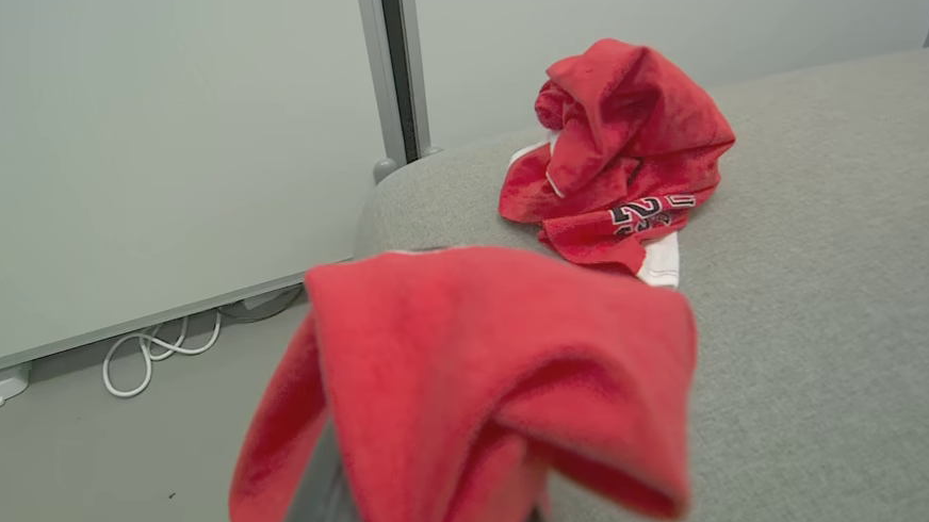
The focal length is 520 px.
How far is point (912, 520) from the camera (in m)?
0.190
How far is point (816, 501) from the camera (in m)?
0.200
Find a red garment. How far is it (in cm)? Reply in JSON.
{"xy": [610, 183], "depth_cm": 31.7}
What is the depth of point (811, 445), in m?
0.215
